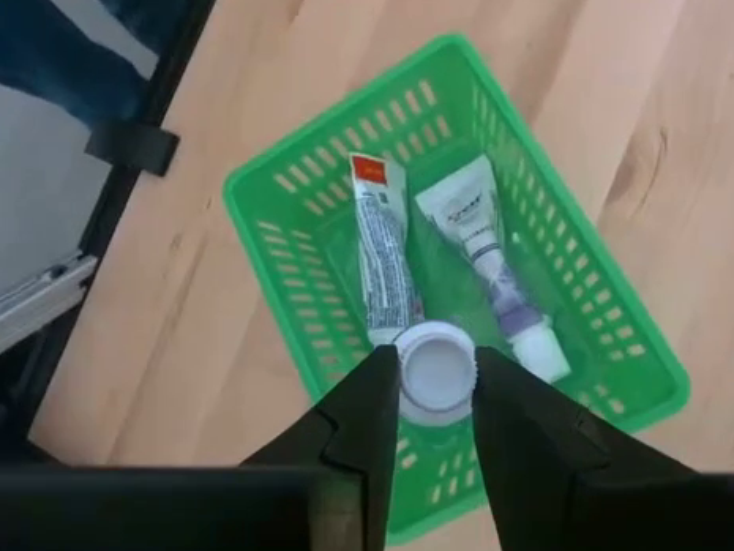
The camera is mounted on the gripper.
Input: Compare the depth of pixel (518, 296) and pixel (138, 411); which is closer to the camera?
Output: Pixel (518, 296).
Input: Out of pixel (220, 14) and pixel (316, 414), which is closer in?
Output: Pixel (316, 414).
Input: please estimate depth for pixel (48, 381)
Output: 298 millimetres.
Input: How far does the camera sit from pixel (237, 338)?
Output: 263 millimetres.
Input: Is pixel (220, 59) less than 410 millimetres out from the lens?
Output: Yes.
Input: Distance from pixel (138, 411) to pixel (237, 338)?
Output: 69 millimetres.
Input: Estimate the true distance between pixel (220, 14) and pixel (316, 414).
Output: 291 millimetres.
